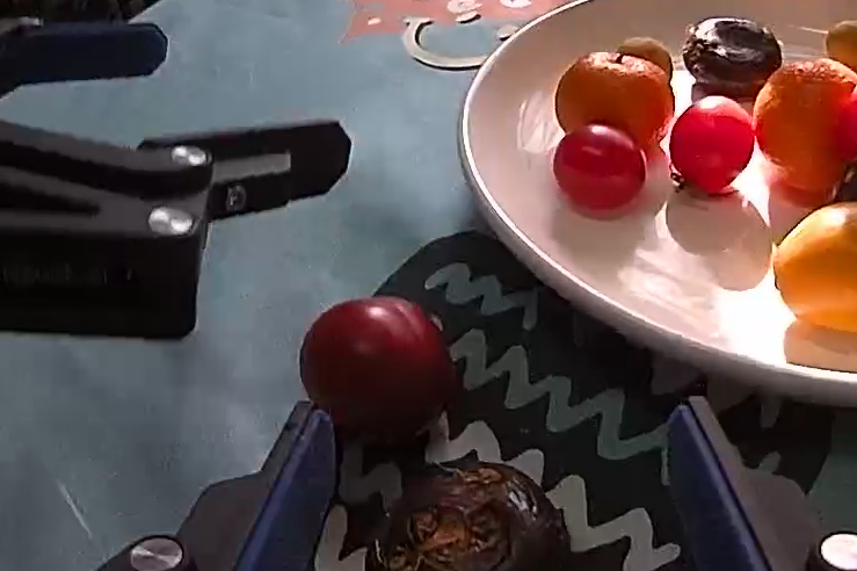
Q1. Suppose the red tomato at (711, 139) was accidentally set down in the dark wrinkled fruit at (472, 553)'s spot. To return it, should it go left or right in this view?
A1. Right.

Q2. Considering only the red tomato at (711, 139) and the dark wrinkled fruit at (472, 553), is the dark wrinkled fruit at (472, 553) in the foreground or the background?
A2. The foreground.

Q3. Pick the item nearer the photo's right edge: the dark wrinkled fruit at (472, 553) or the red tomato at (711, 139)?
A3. The red tomato.

